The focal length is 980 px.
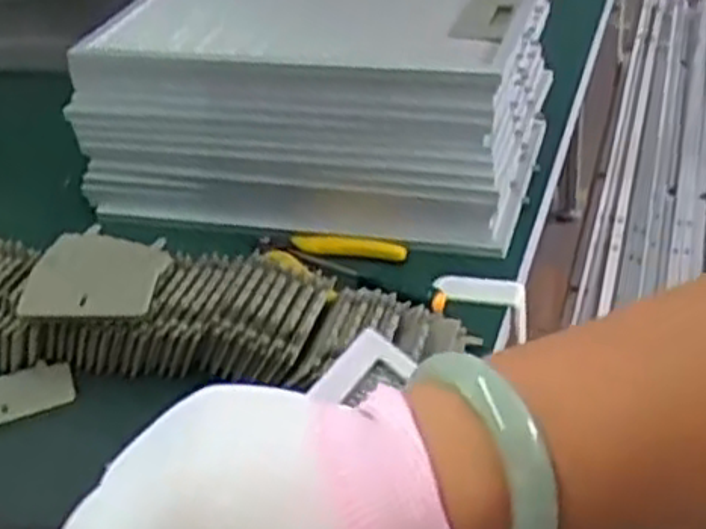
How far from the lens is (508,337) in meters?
0.65

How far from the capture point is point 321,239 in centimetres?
72.9

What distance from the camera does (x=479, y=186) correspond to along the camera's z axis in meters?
0.68

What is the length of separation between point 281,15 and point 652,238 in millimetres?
416

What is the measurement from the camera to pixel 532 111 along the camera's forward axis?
0.77 m

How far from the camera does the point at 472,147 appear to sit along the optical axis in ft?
2.19

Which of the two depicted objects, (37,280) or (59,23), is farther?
(59,23)

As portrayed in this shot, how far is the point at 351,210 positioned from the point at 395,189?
0.146 feet

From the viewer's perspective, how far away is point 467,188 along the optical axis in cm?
68.1

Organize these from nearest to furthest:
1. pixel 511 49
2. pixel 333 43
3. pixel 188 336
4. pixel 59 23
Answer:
pixel 188 336 < pixel 511 49 < pixel 333 43 < pixel 59 23

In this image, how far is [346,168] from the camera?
27.90 inches

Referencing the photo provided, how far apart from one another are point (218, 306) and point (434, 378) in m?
0.33

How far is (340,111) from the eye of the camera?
697mm

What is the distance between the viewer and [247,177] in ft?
2.44

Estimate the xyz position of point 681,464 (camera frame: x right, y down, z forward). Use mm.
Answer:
(104, 64, 310)

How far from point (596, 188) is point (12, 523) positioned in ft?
2.33

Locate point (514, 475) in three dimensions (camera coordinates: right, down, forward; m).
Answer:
(0.047, 0.062, 0.286)

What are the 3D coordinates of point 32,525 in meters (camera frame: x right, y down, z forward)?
(-0.172, 0.140, 0.524)

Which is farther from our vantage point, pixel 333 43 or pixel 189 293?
pixel 333 43

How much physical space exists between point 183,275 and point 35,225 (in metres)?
0.27

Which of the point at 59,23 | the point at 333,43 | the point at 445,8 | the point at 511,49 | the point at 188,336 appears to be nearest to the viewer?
the point at 188,336

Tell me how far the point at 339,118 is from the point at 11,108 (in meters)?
0.52
